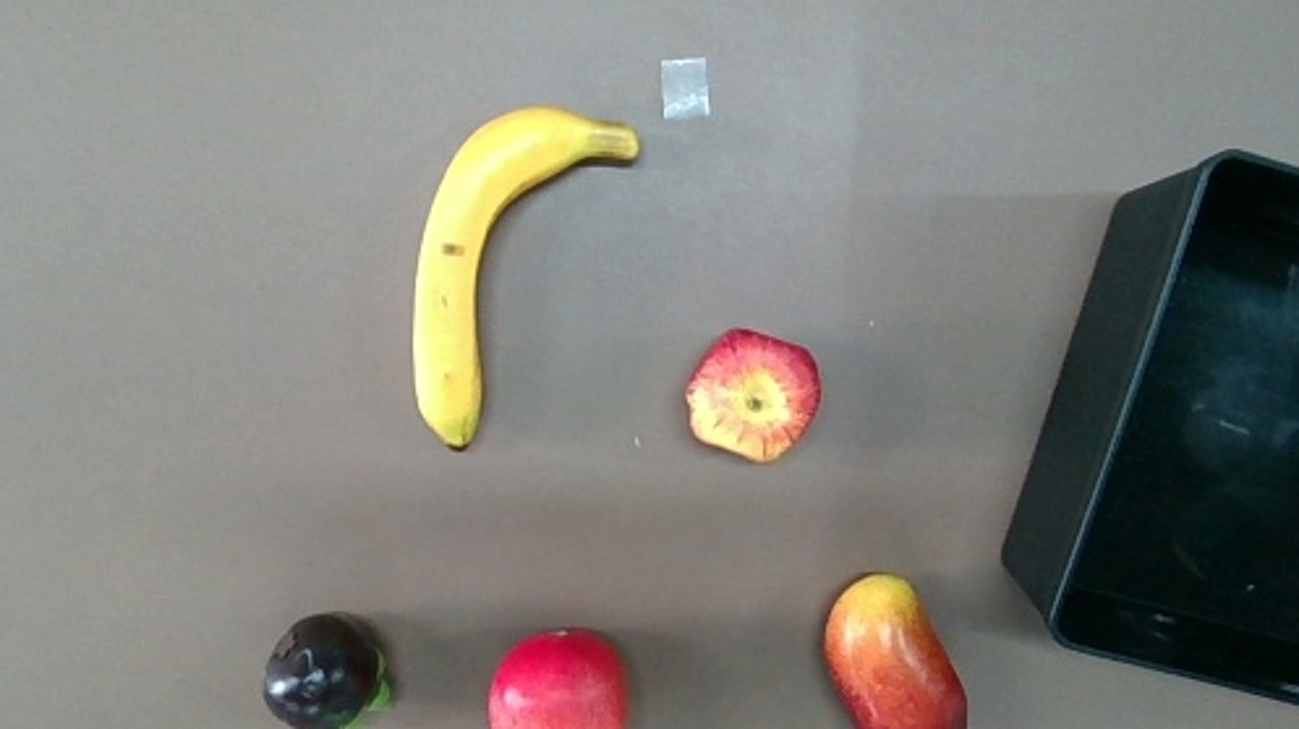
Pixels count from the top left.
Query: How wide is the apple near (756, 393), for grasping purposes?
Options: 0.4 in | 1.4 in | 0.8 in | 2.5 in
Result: 2.5 in
